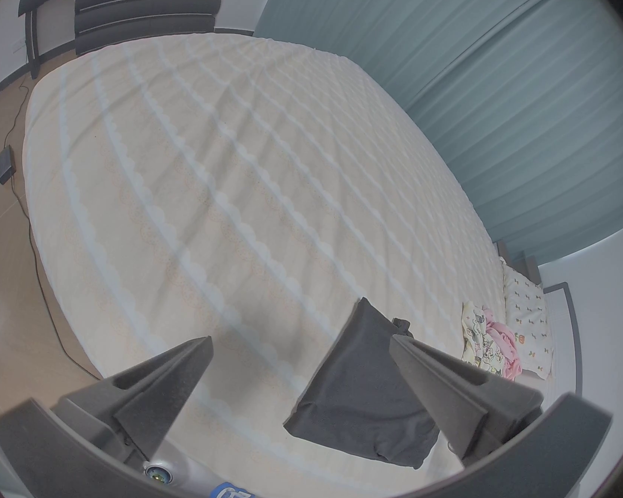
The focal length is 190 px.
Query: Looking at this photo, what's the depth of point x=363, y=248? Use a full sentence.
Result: Looking through the camera, point x=363, y=248 is about 32.0 centimeters away.
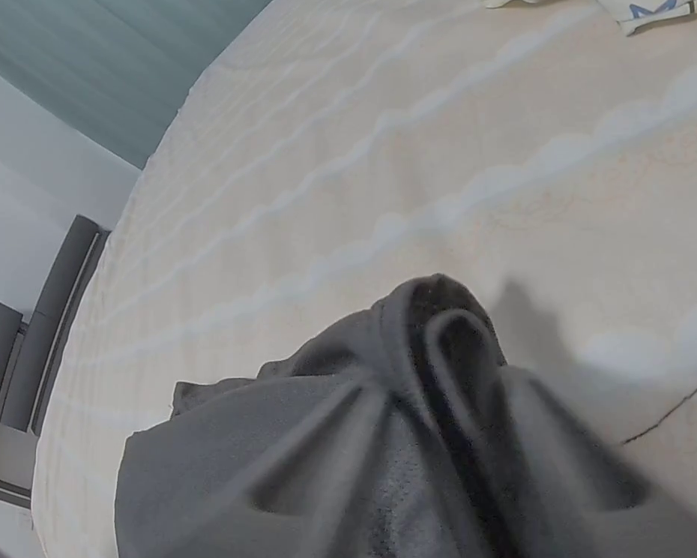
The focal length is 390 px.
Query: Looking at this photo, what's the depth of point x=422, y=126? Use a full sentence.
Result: Looking through the camera, point x=422, y=126 is about 19.2 centimeters away.
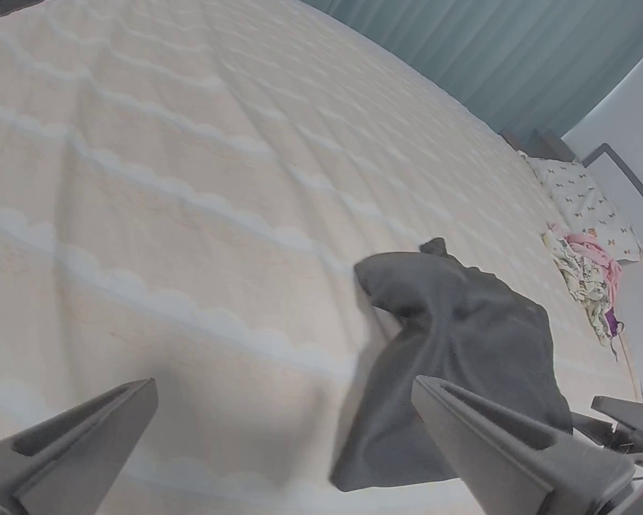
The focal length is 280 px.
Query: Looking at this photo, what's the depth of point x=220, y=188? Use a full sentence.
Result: Looking through the camera, point x=220, y=188 is about 18.9 centimeters away.
